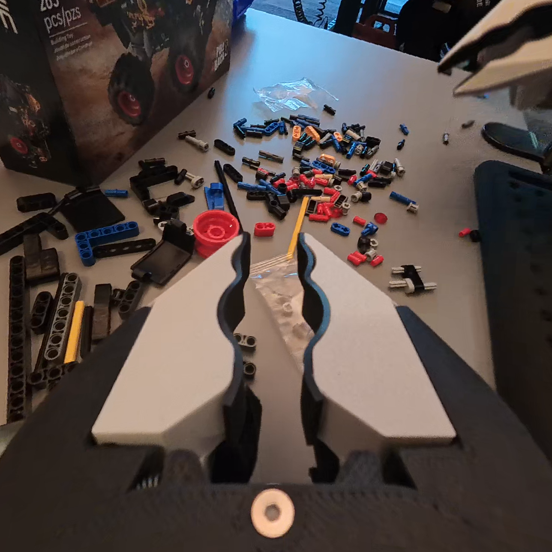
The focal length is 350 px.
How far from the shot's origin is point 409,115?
41.9 centimetres

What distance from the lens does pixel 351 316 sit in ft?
0.30

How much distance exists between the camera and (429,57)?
1.60m

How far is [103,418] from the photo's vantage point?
6.6 centimetres

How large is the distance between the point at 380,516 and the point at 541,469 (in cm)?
3.1

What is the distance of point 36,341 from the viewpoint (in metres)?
0.19

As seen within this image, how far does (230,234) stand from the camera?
236mm

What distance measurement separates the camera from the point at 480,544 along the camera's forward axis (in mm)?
46

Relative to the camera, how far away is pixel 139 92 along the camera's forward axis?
0.27m

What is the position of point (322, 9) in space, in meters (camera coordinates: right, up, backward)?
(0.330, 1.896, -2.435)

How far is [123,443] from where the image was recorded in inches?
2.47

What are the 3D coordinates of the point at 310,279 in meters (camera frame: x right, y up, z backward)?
(0.010, -0.001, -0.106)

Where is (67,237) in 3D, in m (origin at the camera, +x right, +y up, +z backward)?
(-0.140, 0.026, -0.231)

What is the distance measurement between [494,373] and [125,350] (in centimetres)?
22.7
